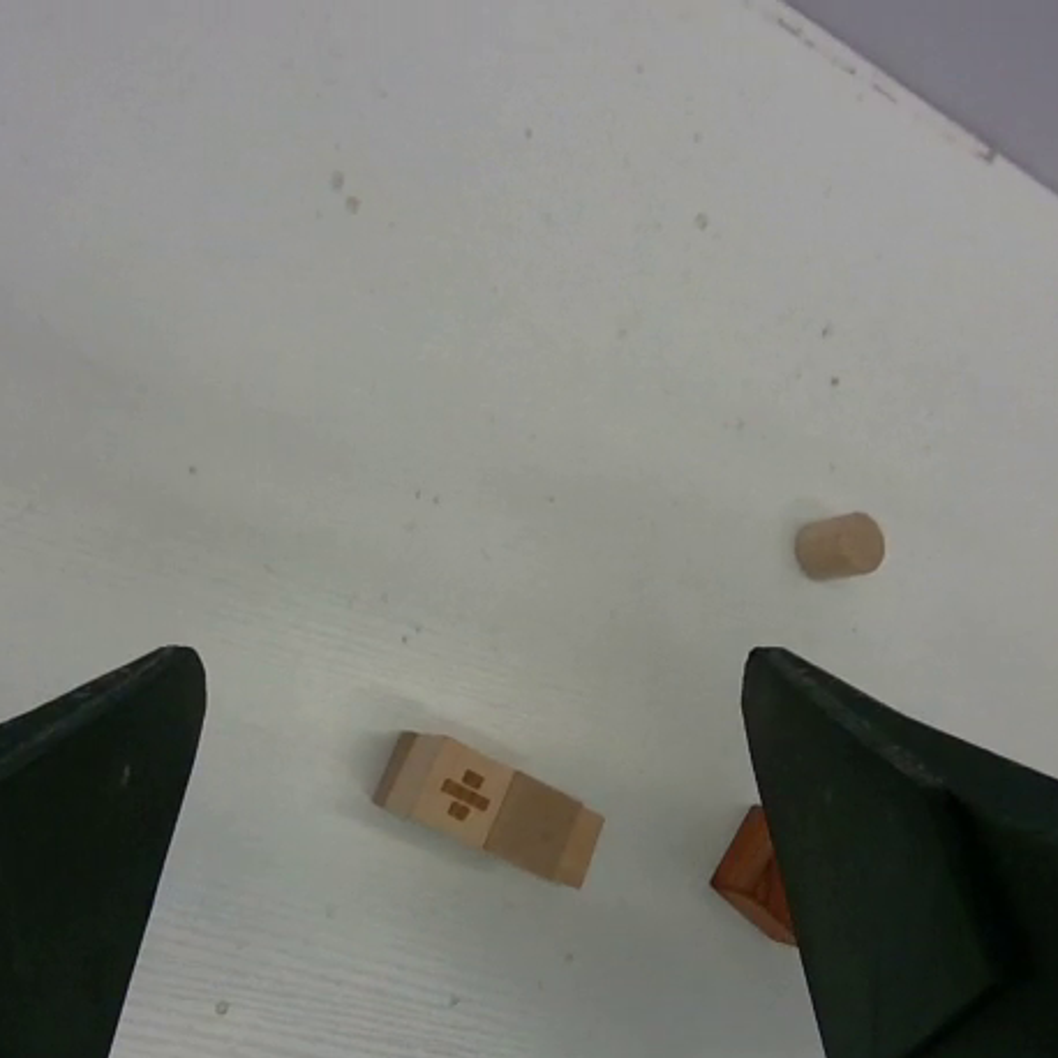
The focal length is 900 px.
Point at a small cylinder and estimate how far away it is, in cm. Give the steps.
Location: (846, 544)
Opposite edges: (795, 554), (882, 539)
Size in the image = √((882 − 795)² + (554 − 539)²) = 88 px
Physical size ≈ 4.0 cm
Distance from the camera = focal length × physical size ÷ size in the image = 900 × 4.0 ÷ 88 = 40.9 cm
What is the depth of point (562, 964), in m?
0.36
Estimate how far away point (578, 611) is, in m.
0.39
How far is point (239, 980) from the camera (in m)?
0.31
